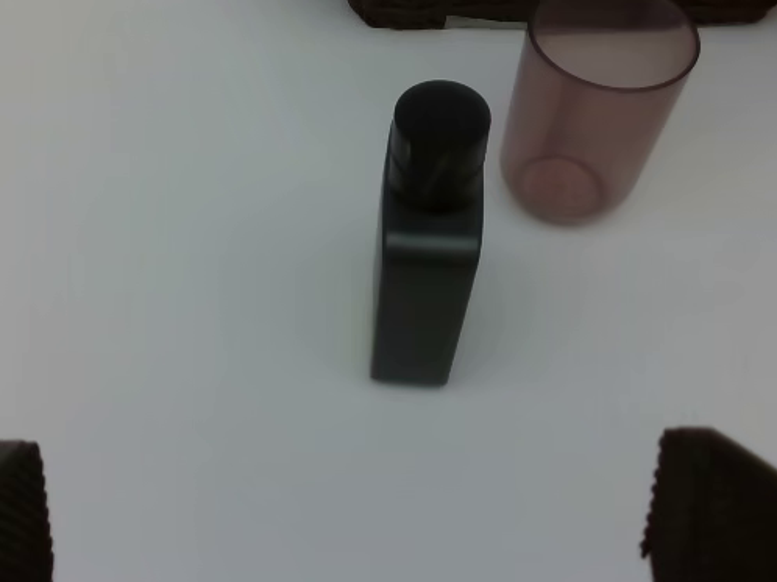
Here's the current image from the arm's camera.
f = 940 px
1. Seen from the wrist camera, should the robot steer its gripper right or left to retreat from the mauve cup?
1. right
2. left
2
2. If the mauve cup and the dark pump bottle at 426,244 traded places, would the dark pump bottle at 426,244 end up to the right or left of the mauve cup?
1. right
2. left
1
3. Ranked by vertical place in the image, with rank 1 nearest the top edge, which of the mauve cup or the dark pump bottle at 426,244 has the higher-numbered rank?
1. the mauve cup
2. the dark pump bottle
2
